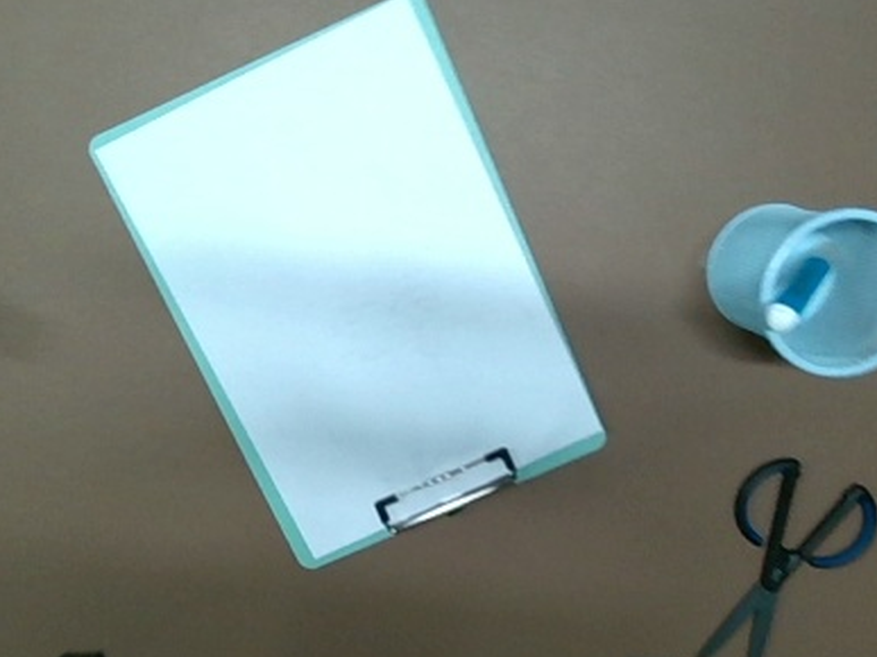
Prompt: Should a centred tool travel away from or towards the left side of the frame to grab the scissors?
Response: Away from.

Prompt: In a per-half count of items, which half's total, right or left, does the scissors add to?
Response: Right.

